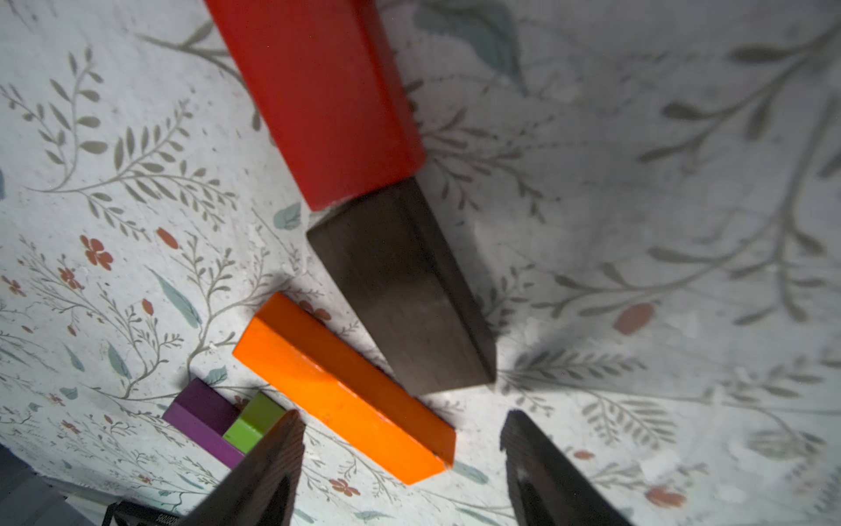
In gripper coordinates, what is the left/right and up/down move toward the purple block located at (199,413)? left: 4.3 inches and down: 1.8 inches
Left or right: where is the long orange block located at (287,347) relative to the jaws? left
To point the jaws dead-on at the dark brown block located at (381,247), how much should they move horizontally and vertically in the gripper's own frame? left: 0.3 inches and up: 2.3 inches
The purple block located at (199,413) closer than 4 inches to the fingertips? nope
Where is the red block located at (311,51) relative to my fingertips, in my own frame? left: 0.8 inches, up: 3.8 inches and forward: 0.1 inches
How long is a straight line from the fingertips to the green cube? roughly 3.5 inches
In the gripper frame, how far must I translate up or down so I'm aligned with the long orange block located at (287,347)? up: 0.6 inches
